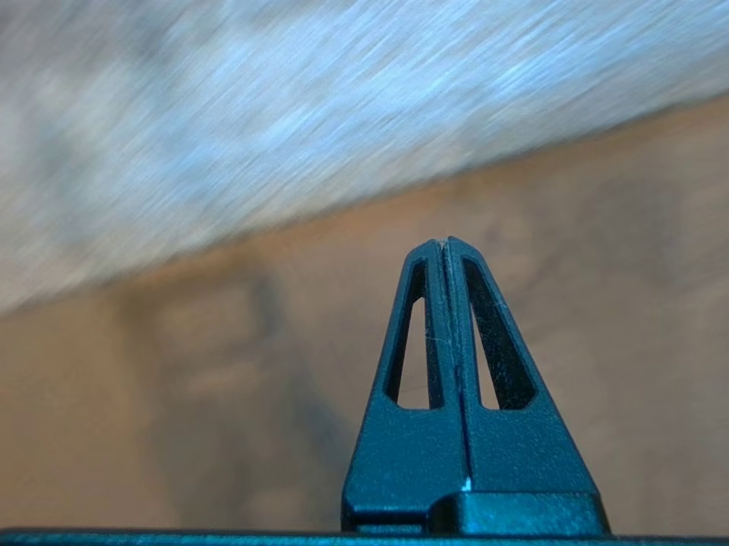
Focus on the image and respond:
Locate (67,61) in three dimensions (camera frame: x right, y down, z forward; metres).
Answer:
(-0.170, -0.122, 0.295)

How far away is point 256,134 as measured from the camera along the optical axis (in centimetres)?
29.6

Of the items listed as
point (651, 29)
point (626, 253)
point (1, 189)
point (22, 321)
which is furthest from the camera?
point (22, 321)

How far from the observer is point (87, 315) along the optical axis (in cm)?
36.9

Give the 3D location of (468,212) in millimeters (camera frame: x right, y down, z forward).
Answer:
(65, -37, 300)

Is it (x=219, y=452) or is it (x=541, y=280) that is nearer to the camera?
(x=541, y=280)

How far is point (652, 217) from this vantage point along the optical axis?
0.928 ft

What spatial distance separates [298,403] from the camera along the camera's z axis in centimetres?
37.3

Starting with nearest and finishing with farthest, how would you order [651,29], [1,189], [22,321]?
[651,29] < [1,189] < [22,321]

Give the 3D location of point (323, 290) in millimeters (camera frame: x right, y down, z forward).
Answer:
(-27, 12, 335)

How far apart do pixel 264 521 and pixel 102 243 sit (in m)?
0.258

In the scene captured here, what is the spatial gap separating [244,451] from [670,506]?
0.334 m

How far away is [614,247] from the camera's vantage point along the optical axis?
0.962 feet

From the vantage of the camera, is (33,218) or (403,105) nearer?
(403,105)

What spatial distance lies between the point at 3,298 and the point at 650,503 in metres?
0.499

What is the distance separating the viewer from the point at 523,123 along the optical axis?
0.271 meters

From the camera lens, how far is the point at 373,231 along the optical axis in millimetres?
314

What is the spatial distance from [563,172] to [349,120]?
0.129 m

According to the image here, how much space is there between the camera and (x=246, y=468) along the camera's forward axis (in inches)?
15.91

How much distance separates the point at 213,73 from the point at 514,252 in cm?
20.8

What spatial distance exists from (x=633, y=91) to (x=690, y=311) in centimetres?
14.6

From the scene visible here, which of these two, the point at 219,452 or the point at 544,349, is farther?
the point at 219,452

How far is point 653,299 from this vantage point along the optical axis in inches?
11.85
